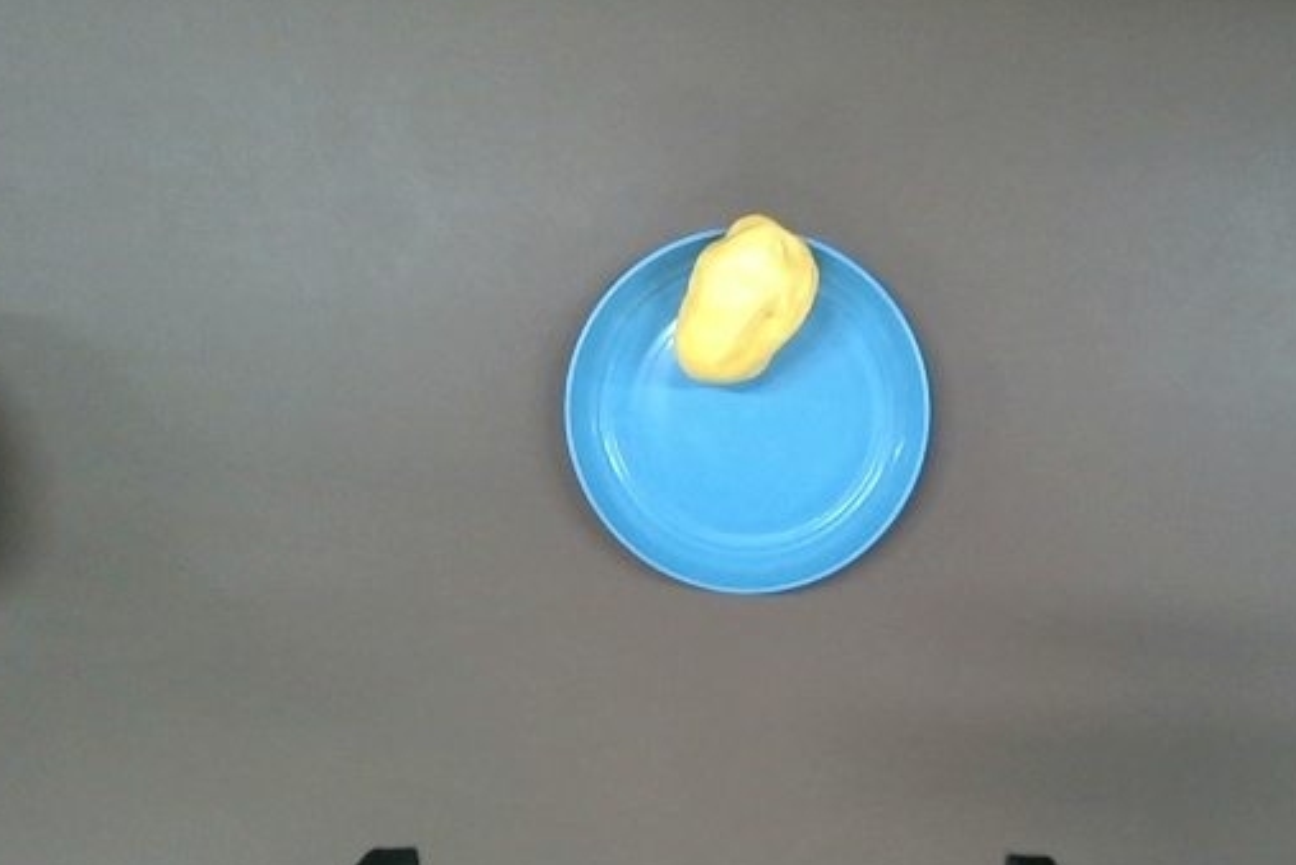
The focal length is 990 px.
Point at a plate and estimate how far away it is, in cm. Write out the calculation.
Position in the image: (761, 486)
Endpoints: (568, 400), (926, 428)
Size in the image = √((926 − 568)² + (428 − 400)²) = 359 px
Real size ≈ 19.9 cm
Distance = focal length × real size / size in the image = 990 × 19.9 / 359 = 54.9 cm
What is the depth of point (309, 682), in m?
0.59
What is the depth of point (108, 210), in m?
0.55
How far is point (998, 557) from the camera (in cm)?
57.5
